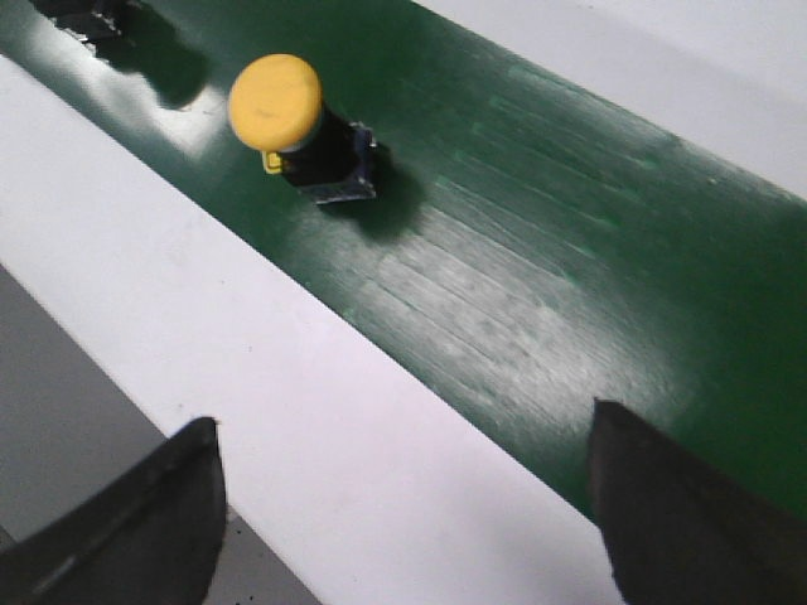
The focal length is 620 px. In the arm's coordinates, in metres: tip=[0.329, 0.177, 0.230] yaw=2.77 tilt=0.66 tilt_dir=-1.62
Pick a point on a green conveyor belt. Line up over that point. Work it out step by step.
Green conveyor belt: at (552, 255)
Going straight down, the gripper lands at: (500, 454)
Error right in the image ~ 0.027 m
Error up in the image ~ 0.081 m
Image right, in the arm's axes = (cos(yaw), sin(yaw)) = (cos(2.77), sin(2.77)) = (-0.932, 0.363)
Image up, in the arm's axes = (-sin(yaw), cos(yaw)) = (-0.363, -0.932)
Move = error right * image right + error up * image up = 0.027 * (-0.932, 0.363) + 0.081 * (-0.363, -0.932) = (-0.055, -0.066) m
Target = tip + move = (0.329, 0.177) + (-0.055, -0.066) = (0.274, 0.111) m
Length of the move = sqrt((-0.055)**2 + (-0.066)**2) = 0.086 m
Lined up to begin with (within 0.02 m)? 0.086 >= 0.02, so no
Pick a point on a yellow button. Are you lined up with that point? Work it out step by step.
Yellow button: at (275, 95)
Going straight down, the gripper lands at: (500, 454)
Error right in the image ~ -0.062 m
Error up in the image ~ 0.123 m
Image right, in the arm's axes = (cos(yaw), sin(yaw)) = (cos(2.77), sin(2.77)) = (-0.932, 0.363)
Image up, in the arm's axes = (-sin(yaw), cos(yaw)) = (-0.363, -0.932)
Move = error right * image right + error up * image up = -0.062 * (-0.932, 0.363) + 0.123 * (-0.363, -0.932) = (0.013, -0.137) m
Target = tip + move = (0.329, 0.177) + (0.013, -0.137) = (0.342, 0.040) m
Length of the move = sqrt(0.013**2 + (-0.137)**2) = 0.138 m
Lined up (within 0.02 m)? 0.138 >= 0.02, so no
